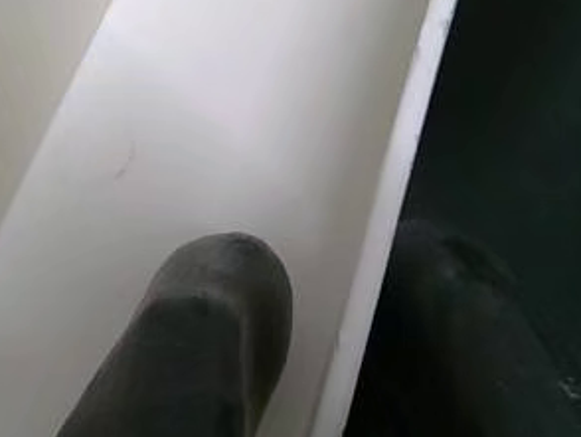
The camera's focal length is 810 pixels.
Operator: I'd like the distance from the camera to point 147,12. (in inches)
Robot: 6.2in
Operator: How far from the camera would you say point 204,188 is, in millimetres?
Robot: 137mm
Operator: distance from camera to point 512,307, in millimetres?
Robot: 73mm
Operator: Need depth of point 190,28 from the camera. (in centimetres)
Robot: 15.4cm
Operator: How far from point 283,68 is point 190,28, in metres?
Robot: 0.022m
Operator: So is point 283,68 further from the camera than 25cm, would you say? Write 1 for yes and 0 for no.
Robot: 0
